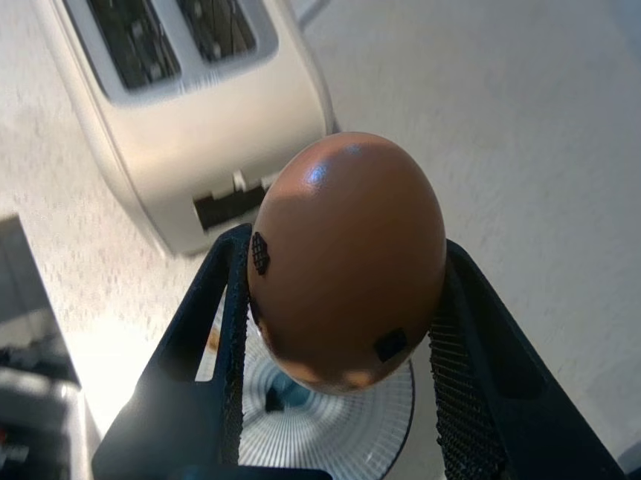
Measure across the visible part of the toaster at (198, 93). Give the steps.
Real span ~ 11.9 cm
Endpoints: (90, 140), (305, 48)
Span in the image = sqrt((305 - 90)**2 + (140 - 48)**2) = 234 px
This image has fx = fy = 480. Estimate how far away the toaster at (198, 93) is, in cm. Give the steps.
Distance from the camera = focal length * real span / span in the image = 480 * 11.9 / 234 = 24.4 cm
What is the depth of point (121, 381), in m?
0.371
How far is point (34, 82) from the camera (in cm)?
39.2
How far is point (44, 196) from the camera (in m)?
0.381
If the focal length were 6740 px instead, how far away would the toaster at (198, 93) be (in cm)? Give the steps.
Distance from the camera = focal length * real span / span in the image = 6740 * 11.9 / 234 = 342.8 cm
